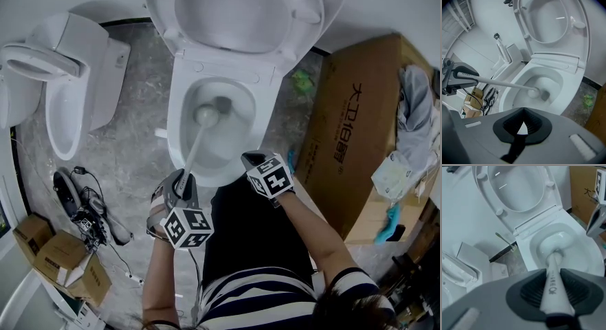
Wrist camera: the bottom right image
Prompt: Could you check if the handle located at (552,279) is closer to the camera than 5 cm?
Response: No

Prompt: Please tell me the depth of the surface at (507,200) as seen from the camera.
Response: 35.6 cm

Prompt: 30 cm: is the surface at (562,200) farther than that from the camera?
Response: Yes

Prompt: From the camera's viewpoint, is the surface at (605,204) closer in than the surface at (570,234)?
Response: Yes

Prompt: camera to the surface at (596,189) distance pls
Response: 6.7 cm

Prompt: What's the camera's distance to the surface at (579,183)?
Response: 32.1 cm

Prompt: Say the depth of the surface at (588,248).
Response: 22.2 cm

Prompt: I need the actual distance from the surface at (570,234) to the handle located at (552,279), not the on-screen one.
Response: 37.1 cm

